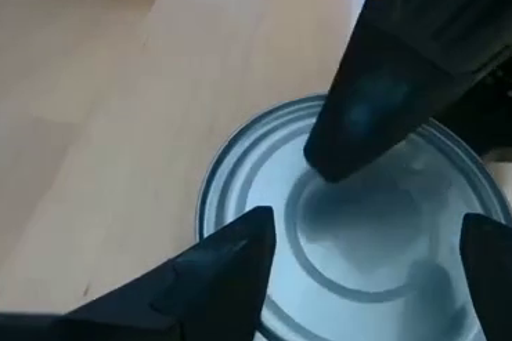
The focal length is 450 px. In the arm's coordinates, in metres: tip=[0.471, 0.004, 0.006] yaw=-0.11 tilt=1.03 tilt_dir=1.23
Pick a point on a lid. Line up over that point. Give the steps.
Lid: pixel (359, 249)
Spot straight below the gripper: (350, 245)
Offset right in the picture ~ 0.002 m
Offset up in the picture ~ -0.001 m
Picture right, in the arm's axes = (cos(yaw), sin(yaw)) = (cos(-0.11), sin(-0.11)) = (0.994, -0.110)
Picture up, in the arm's axes = (-sin(yaw), cos(yaw)) = (0.110, 0.994)
Move = offset right * picture right + offset up * picture up = 0.002 * (0.994, -0.110) + (-0.001) * (0.110, 0.994) = (0.002, -0.001) m
Goal = tip + move = (0.471, 0.004) + (0.002, -0.001) = (0.473, 0.003) m
Length of the move = sqrt(0.002**2 + (-0.001)**2) = 0.002 m
Lined up before the move (within 0.02 m)? 0.002 < 0.02, so yes
